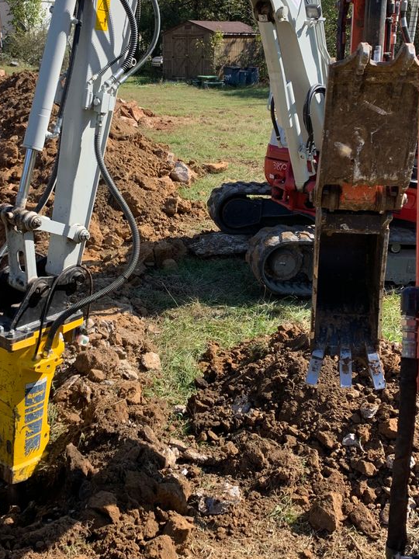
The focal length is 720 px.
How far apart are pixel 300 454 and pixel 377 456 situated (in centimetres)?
45

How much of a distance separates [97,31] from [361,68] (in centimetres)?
150

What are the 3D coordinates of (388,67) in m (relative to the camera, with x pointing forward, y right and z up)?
(3.50, 0.87, 1.03)

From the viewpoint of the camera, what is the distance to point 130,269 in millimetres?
4157

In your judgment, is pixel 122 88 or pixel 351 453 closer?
pixel 351 453

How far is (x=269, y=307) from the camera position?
682 centimetres

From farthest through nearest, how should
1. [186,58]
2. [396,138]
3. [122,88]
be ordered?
[186,58] > [122,88] > [396,138]

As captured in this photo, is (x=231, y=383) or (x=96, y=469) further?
(x=231, y=383)

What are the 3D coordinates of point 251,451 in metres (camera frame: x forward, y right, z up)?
(4.46, 0.25, -1.03)

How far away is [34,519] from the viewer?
4.01 m

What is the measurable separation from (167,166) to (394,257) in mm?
4618

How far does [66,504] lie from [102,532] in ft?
1.57

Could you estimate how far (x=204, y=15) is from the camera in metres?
37.8

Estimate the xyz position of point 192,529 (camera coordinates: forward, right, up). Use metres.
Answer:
(3.85, -0.09, -1.28)

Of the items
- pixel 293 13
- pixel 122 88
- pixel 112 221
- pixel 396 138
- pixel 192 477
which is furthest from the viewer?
pixel 122 88

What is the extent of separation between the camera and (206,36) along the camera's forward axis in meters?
31.5

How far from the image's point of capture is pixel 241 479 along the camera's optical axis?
440 centimetres

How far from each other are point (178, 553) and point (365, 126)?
2.34 m

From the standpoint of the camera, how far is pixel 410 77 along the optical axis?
3572 mm

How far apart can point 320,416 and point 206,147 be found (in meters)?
9.65

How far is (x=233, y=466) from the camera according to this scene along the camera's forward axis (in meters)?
4.48

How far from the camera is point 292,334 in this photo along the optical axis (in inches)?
221

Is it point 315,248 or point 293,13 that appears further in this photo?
point 293,13
